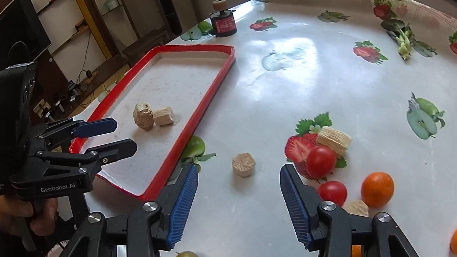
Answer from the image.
If the image centre were the origin and the x-axis pointed left, would the tomato at x=333, y=190's x value be positive or negative?
=> negative
Splitting the picture with one vertical line so the tomato at x=333, y=190 and the cork lid land on different sides, which side gets the cork lid: left or right?
=> left
Would it be incorrect to say the cork lid sits farther from the lens than the beige chunk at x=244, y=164?
=> no
If a lamp at the camera lit two equally pale objects, which would get less light, the beige chunk or the cork lid?
=> the cork lid
